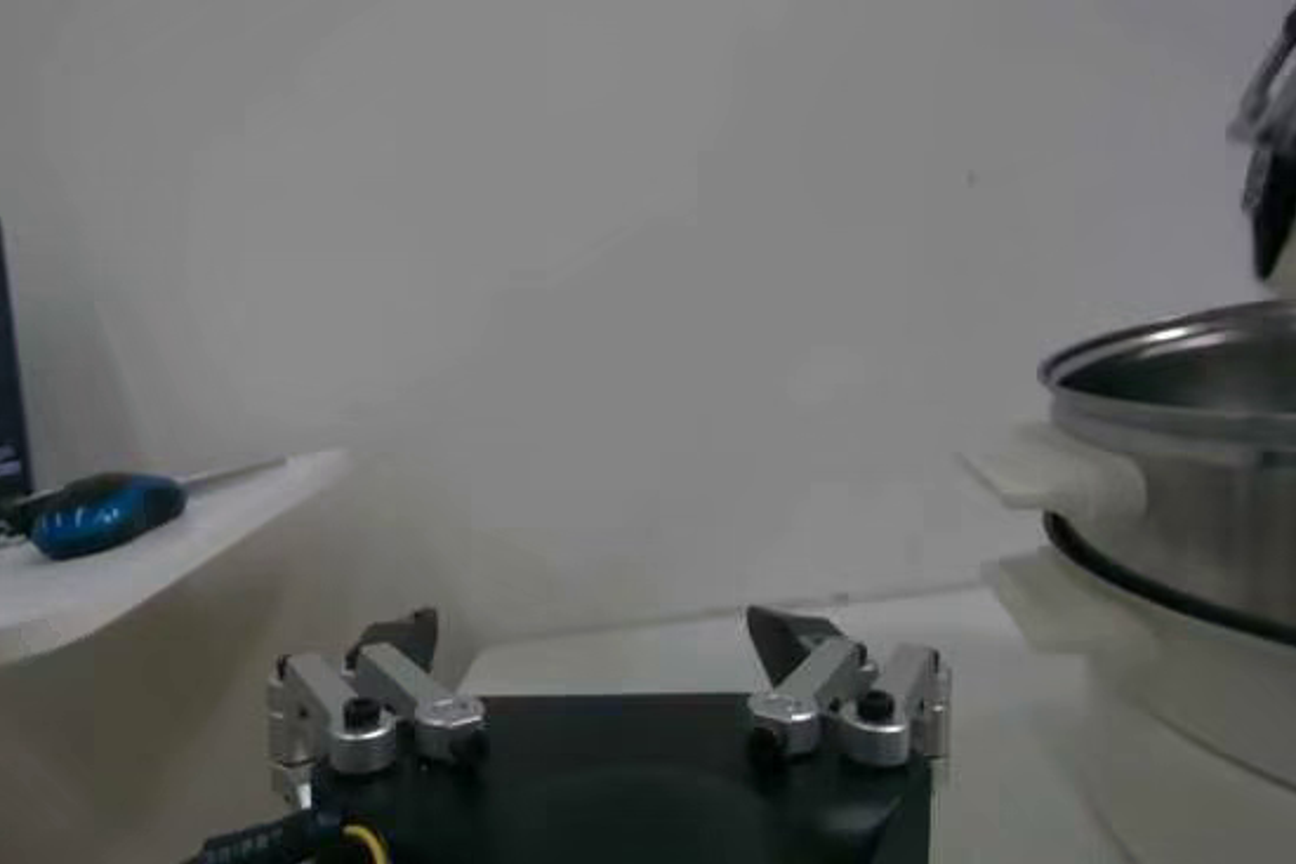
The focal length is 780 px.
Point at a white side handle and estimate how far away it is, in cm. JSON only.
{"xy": [1047, 474], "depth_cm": 29.9}
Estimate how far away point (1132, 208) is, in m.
0.563
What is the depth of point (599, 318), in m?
0.659
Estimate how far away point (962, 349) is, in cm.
60.7
